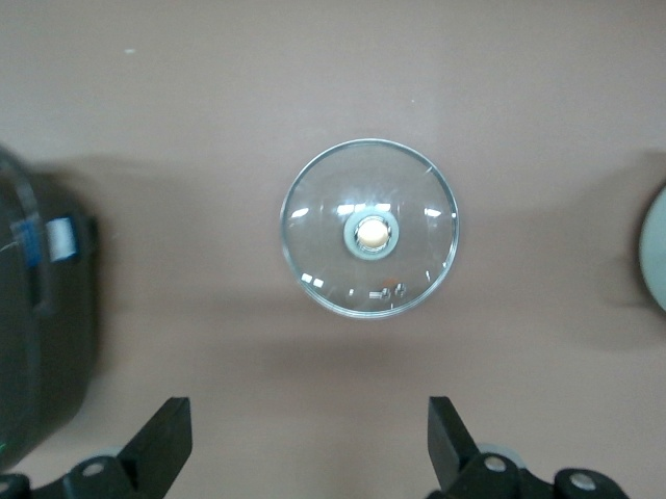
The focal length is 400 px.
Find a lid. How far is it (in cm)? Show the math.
Location: (370, 222)
Edge pixels: (369, 139), (369, 317)
Size in pixels = 317 - 139 = 178 px
Actual size ≈ 24.0 cm
Depth = focal length · actual size / size in pixels = 400 · 24.0 / 178 = 53.9 cm
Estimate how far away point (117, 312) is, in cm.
56.4
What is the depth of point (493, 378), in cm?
56.8
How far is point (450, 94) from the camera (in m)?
0.522
